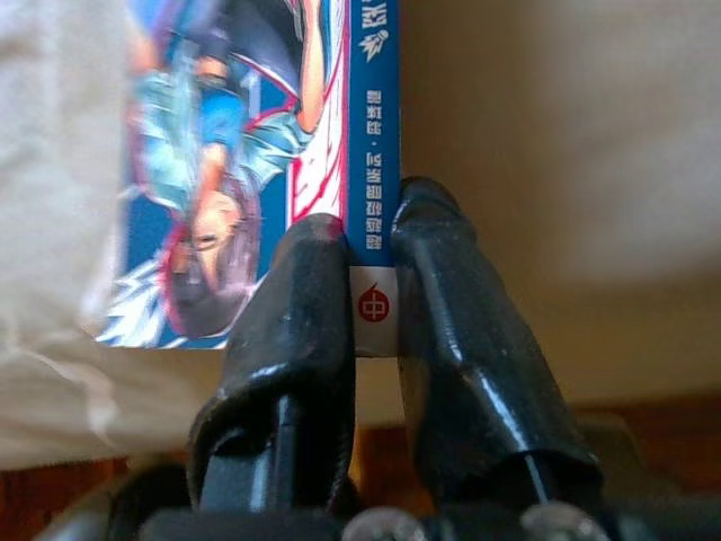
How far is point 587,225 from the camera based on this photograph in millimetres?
105

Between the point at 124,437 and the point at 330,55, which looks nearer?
the point at 330,55

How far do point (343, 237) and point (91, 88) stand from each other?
0.193 m

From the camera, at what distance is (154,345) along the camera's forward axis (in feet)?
0.557

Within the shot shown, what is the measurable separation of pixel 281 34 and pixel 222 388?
130 mm

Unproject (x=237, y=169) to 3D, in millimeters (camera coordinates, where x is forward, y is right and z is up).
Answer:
(168, -44, 36)

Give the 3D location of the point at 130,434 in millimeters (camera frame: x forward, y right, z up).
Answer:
(207, -104, -78)

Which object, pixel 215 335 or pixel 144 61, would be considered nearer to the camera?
pixel 215 335

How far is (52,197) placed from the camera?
0.216 m

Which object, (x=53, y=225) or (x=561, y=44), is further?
(x=53, y=225)

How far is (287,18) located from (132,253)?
0.347 feet

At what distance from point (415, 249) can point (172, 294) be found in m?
0.121

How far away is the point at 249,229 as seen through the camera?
0.528 ft

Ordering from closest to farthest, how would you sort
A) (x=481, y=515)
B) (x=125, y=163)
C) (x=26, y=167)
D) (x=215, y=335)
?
(x=481, y=515), (x=215, y=335), (x=125, y=163), (x=26, y=167)

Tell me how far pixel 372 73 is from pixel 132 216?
0.134 meters

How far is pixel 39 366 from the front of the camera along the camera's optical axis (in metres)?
0.215

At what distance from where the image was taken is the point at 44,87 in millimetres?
228

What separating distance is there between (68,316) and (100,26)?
5.33 inches

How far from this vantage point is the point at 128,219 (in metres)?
0.181

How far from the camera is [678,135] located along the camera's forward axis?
0.099 m

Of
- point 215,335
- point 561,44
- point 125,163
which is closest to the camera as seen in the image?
point 561,44

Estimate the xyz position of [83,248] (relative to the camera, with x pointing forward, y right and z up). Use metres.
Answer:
(0.200, -0.121, 0.008)

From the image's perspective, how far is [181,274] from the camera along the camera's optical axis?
0.162 meters
